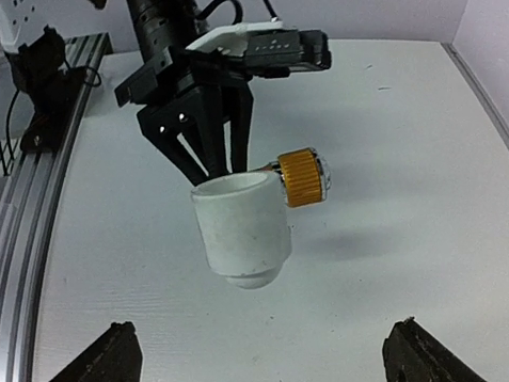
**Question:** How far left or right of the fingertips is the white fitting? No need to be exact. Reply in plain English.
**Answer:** Probably 1 cm left.

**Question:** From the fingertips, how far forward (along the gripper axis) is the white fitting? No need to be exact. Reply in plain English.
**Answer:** Something like 5 cm.

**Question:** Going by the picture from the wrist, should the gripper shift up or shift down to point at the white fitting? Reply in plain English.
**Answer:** That's a move up.

